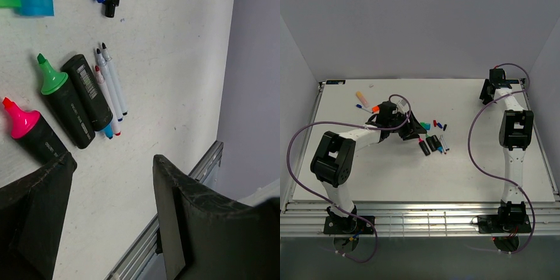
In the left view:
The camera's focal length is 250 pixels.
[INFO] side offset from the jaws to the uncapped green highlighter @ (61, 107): Left 43mm.
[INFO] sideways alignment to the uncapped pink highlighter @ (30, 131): Left 61mm.
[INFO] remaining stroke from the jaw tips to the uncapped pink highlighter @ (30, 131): 31mm.
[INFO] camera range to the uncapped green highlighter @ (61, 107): 200mm.
